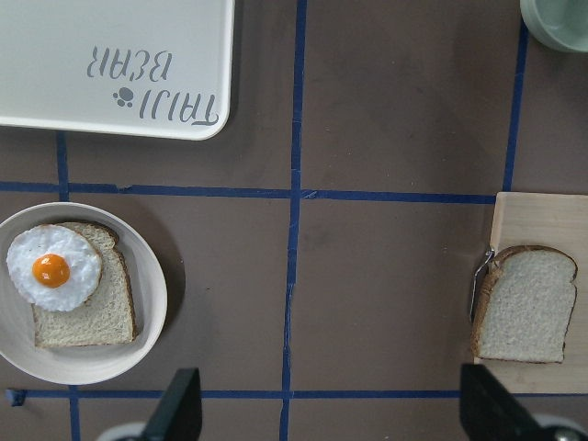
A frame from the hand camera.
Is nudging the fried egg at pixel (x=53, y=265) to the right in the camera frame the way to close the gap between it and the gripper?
yes

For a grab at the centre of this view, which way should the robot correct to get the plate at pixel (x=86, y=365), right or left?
left

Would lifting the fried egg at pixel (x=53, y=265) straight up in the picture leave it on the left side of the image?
yes

